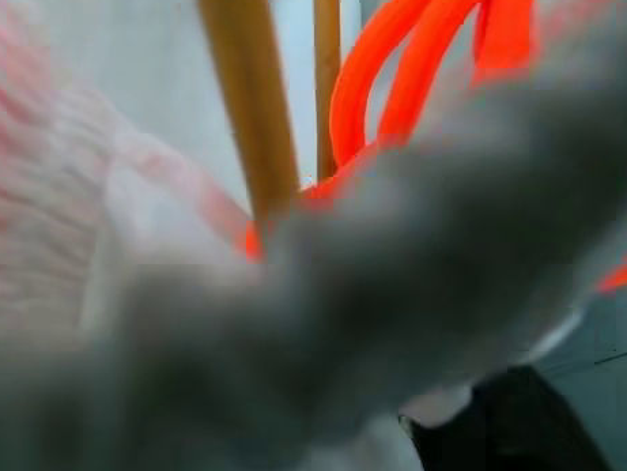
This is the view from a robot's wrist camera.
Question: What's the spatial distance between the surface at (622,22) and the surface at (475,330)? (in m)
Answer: Roughly 0.042 m

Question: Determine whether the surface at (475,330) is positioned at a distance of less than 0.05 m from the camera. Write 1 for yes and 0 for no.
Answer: 0

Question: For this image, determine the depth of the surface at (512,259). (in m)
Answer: Roughly 0.067 m

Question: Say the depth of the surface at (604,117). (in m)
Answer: Roughly 0.065 m

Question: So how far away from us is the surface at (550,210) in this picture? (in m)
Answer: Roughly 0.065 m

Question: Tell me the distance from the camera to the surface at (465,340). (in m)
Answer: Roughly 0.075 m

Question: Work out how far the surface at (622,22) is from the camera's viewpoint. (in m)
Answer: Roughly 0.068 m

